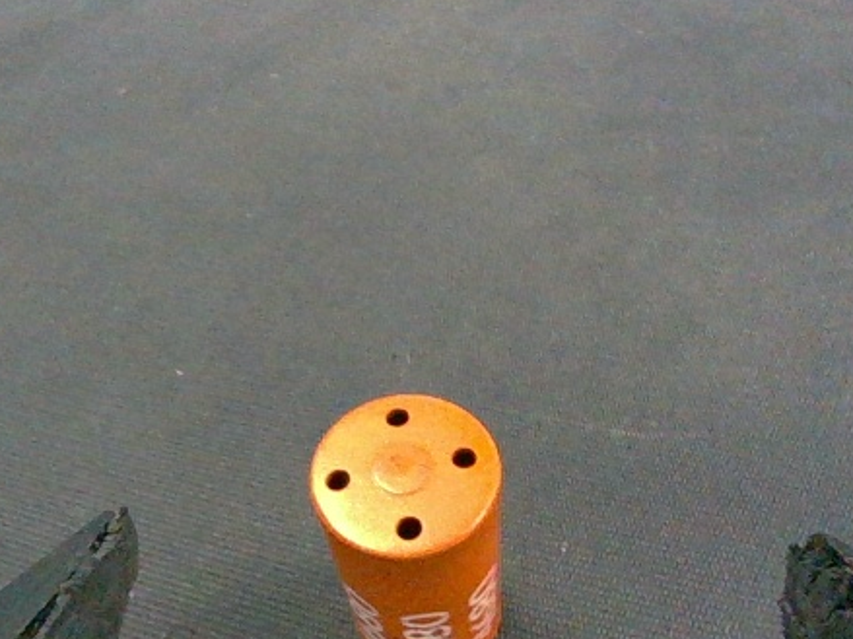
depth to the cap seen at (410,537) - 0.177m
